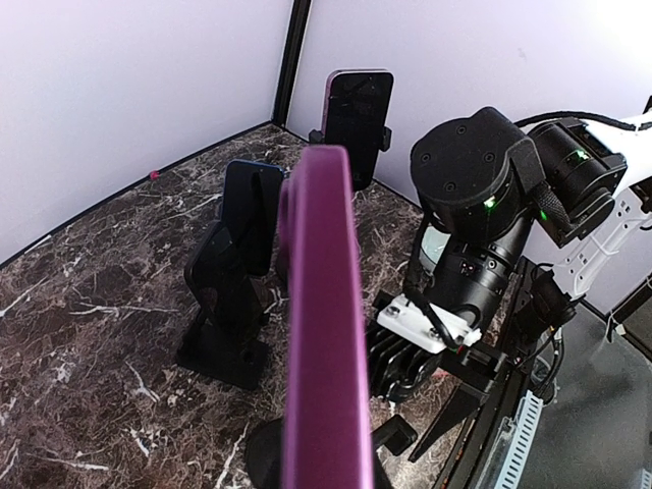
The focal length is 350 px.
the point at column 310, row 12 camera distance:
732 millimeters
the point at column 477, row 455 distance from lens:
400 millimeters
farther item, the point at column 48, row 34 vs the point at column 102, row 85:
the point at column 102, row 85
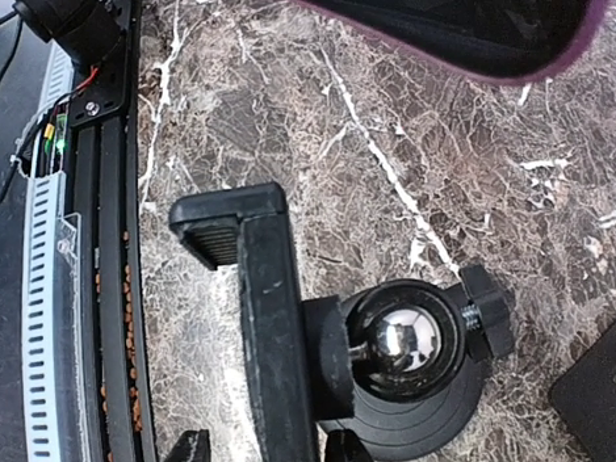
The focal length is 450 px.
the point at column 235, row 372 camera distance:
292 millimeters
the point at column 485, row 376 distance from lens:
258 millimeters
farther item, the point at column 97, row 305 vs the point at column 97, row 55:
the point at column 97, row 55
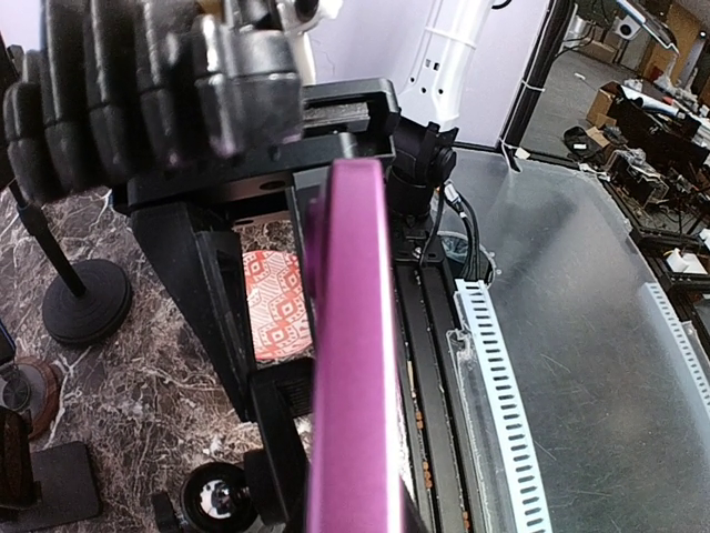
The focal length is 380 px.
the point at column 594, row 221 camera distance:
586 millimeters
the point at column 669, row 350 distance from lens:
411 millimeters
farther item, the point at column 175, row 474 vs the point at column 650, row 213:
the point at column 650, row 213
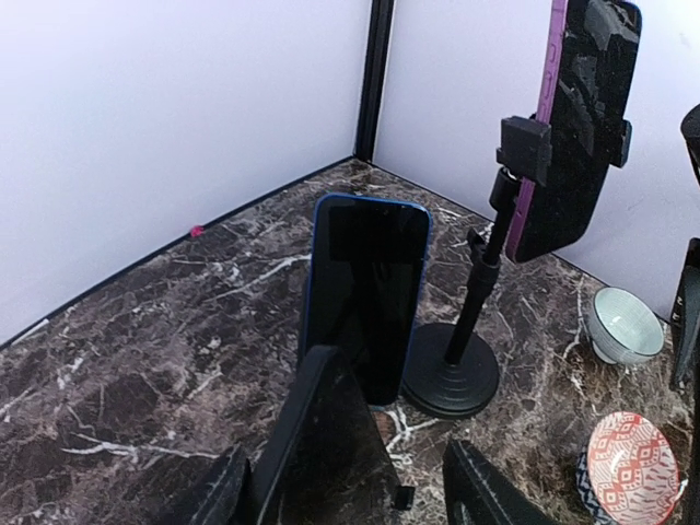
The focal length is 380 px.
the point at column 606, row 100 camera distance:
137 millimeters
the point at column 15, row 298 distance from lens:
336 millimeters
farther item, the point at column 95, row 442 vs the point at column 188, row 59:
the point at column 188, row 59
